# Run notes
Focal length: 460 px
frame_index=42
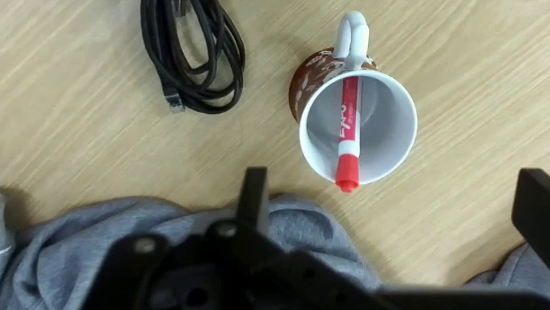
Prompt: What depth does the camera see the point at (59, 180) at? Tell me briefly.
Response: 0.438 m, roughly.

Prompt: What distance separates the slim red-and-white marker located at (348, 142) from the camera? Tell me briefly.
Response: Maybe 0.337 m.

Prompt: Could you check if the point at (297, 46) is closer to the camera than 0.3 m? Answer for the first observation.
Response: no

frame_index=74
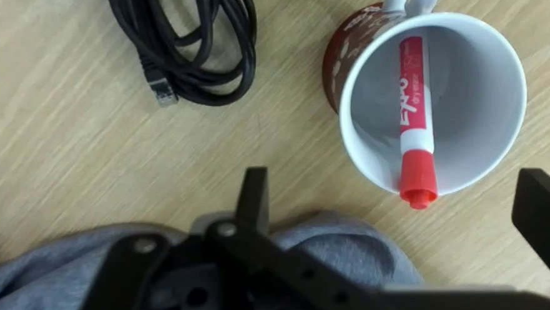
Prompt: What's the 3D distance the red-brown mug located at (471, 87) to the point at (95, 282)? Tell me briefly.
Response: It comes to 0.234 m.

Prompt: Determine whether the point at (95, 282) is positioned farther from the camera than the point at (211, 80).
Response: no

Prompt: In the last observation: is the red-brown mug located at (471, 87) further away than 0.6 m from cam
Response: no

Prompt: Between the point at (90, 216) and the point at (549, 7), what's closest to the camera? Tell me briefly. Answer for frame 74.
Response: The point at (549, 7) is in front.

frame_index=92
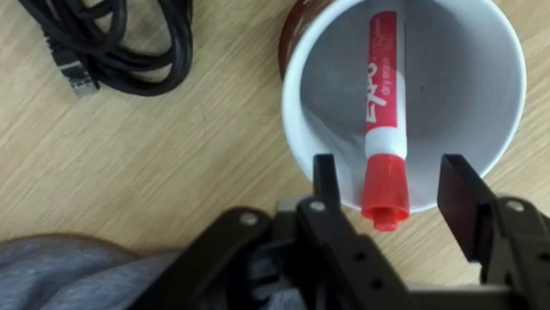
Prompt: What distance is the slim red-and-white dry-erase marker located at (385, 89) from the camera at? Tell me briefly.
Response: Looks like 0.179 m.

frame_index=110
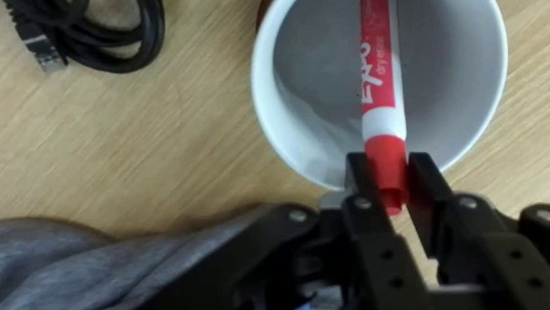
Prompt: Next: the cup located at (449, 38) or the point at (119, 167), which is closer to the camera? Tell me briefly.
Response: The cup located at (449, 38), it seems.

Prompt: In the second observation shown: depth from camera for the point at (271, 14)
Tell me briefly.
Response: 0.282 m, roughly.

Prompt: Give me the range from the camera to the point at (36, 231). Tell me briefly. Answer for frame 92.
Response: Roughly 0.284 m.

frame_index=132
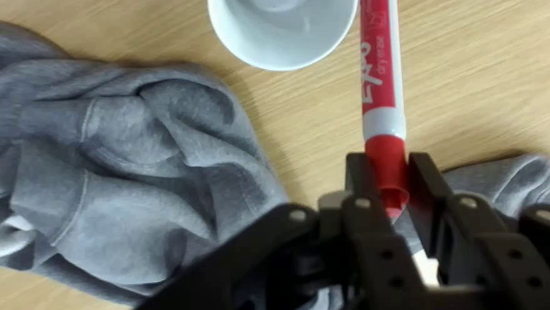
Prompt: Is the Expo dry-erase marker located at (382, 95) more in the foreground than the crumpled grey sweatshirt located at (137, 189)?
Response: yes

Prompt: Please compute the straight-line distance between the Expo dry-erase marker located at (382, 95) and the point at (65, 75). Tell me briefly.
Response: I'd say 0.272 m.

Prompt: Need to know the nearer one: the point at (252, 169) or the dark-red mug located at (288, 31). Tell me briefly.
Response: That's the dark-red mug located at (288, 31).

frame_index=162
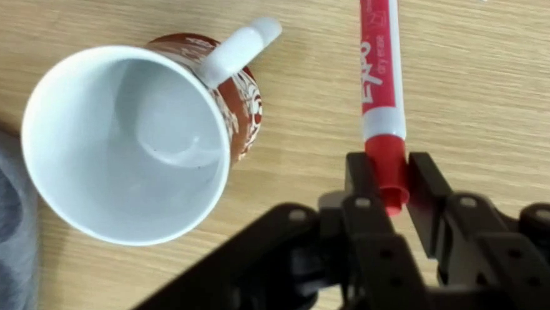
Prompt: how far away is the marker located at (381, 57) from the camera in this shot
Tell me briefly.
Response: That's 0.175 m.

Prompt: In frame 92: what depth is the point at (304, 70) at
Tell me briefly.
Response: The camera is 0.246 m from the point at (304, 70).

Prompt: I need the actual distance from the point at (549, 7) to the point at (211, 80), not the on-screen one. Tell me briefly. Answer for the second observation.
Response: Roughly 0.222 m in a straight line.

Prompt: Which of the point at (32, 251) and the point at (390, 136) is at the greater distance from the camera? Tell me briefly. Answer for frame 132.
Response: The point at (32, 251) is further away.

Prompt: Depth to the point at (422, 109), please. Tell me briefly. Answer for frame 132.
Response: Roughly 0.445 m.

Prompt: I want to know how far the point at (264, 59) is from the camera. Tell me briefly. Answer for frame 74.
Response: 0.293 m or so.

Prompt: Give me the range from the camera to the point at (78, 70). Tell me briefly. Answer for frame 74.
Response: Estimated at 0.295 m.

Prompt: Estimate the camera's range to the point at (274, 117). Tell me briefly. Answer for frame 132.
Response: The point at (274, 117) sits about 0.438 m away.

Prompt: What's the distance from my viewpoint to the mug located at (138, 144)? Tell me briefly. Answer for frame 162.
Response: 0.293 m from the camera.

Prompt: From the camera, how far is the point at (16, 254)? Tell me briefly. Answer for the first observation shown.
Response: It's about 0.436 m away.

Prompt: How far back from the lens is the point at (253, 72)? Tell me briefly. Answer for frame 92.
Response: 0.249 m, roughly.

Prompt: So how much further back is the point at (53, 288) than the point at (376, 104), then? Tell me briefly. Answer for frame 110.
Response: About 0.070 m.

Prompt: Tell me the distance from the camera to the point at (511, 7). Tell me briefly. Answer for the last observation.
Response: Maybe 0.244 m.

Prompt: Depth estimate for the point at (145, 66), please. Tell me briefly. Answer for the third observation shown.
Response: It's roughly 0.238 m from the lens.

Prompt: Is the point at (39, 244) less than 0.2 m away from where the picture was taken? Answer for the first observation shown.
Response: no

